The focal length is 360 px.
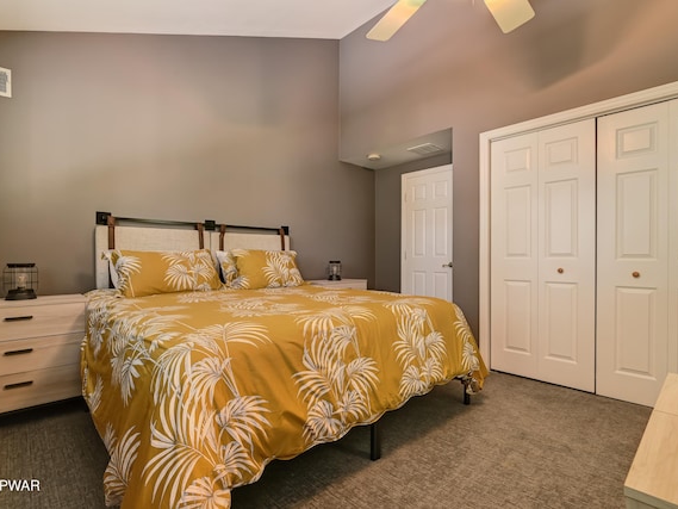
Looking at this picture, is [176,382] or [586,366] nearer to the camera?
[176,382]

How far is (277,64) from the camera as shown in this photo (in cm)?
386

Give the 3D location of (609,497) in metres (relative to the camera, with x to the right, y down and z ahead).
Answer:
(1.07, 0.96, 1.44)

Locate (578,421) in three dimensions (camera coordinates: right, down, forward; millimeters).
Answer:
(1405, 980, 2137)

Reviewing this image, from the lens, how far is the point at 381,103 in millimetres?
3933

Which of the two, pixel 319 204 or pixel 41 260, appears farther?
pixel 319 204

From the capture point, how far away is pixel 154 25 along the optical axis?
3062 mm

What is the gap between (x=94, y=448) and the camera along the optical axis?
1778 mm

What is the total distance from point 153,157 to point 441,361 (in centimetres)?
285

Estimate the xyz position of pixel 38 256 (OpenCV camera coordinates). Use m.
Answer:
(-2.22, 0.02, 2.61)

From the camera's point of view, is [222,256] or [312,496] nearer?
[312,496]

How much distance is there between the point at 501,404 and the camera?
237 cm

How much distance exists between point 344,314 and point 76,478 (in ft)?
4.44

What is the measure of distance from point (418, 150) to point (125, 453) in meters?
3.75

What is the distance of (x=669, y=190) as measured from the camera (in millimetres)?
2294

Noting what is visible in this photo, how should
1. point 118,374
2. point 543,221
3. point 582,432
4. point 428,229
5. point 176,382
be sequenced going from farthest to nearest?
point 428,229, point 543,221, point 582,432, point 118,374, point 176,382

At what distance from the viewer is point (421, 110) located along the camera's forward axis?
356cm

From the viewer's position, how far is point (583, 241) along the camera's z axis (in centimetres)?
265

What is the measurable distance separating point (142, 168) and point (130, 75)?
789mm

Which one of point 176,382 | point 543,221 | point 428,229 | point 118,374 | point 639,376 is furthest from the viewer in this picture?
point 428,229

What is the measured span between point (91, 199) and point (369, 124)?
282 cm

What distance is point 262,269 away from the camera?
3060mm

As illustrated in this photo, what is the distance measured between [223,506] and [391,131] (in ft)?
11.7
